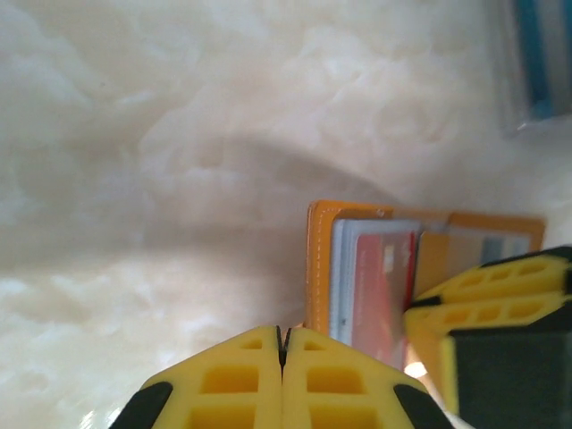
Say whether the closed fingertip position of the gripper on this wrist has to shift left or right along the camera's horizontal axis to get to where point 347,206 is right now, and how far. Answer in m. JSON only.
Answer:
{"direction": "right", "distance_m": 0.023}

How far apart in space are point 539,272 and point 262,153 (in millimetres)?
119

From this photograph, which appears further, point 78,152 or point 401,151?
point 401,151

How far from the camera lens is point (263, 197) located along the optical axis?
155 millimetres

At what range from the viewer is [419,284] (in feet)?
0.538

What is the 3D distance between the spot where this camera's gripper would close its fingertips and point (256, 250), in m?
0.065

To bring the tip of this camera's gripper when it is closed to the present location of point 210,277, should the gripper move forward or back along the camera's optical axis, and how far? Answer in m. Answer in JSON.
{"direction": "forward", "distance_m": 0.057}

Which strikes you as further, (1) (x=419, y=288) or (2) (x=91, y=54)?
(1) (x=419, y=288)

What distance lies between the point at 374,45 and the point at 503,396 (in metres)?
0.151

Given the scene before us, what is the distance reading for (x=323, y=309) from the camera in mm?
118

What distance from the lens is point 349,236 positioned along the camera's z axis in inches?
4.82

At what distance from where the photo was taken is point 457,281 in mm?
160

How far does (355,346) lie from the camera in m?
0.132

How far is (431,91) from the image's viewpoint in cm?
17.3

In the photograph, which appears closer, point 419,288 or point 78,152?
point 78,152

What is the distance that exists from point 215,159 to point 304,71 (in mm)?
56

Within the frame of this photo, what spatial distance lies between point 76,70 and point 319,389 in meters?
0.141

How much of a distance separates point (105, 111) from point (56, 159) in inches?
1.04

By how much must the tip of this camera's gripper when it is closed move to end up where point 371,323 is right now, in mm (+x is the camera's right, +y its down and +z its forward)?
(35, 8, 45)

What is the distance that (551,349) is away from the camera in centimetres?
10.0

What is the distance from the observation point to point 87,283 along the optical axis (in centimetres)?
13.9

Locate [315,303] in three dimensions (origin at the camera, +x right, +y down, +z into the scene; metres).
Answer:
(0.012, 0.029, 0.118)

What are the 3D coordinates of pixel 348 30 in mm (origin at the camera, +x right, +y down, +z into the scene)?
(31, -86, 161)

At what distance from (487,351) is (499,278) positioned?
0.049 meters

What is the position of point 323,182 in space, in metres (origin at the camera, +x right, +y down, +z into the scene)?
(0.020, -0.016, 0.161)
